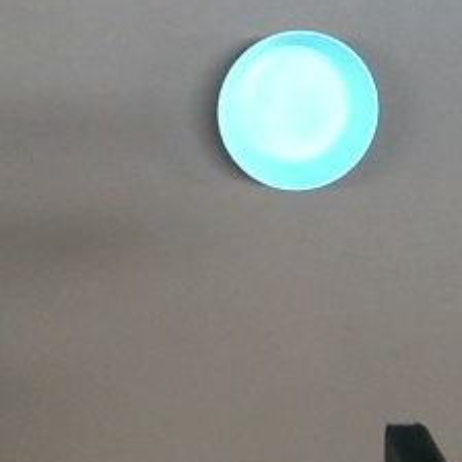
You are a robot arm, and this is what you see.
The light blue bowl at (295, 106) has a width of 124 mm.
